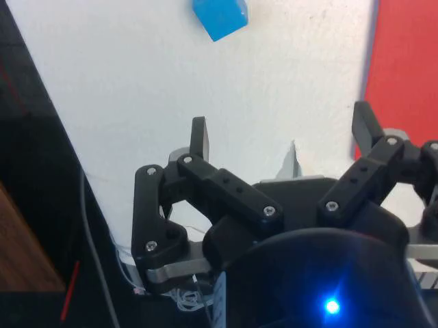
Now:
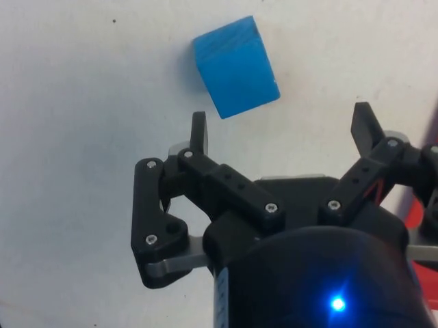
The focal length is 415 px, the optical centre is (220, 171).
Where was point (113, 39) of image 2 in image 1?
out of view
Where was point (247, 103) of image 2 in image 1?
[227, 29]
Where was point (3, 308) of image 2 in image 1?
[98, 188]
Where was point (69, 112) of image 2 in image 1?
[123, 47]
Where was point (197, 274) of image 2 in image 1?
[222, 158]
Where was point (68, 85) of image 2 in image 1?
[121, 29]
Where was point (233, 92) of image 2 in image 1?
[217, 23]
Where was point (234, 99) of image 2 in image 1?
[219, 27]
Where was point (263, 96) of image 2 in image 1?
[237, 23]
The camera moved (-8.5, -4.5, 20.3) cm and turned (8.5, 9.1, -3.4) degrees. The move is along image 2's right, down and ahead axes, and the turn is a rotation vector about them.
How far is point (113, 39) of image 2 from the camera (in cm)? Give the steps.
In image 1: out of view, so can't triangulate
Depth ≈ 32.9 cm
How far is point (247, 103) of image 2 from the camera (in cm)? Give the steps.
In image 1: (227, 29)
Lens distortion: small
Without the rotation = (227, 29) rotated by (-8.5, -9.1, 3.4) degrees = (168, 93)
Shift in x = 168 − 247 = -79 px
Pixels from centre = 168 − 220 = -52 px
Depth = (focal length × move right − pixels from centre × move ahead) / shift = (415 × (-8.5) − (-52) × 20.3) / (-79) = (-3527.5 − (-1055.6)) / (-79) = -2471.9 / (-79) = 31.3 cm
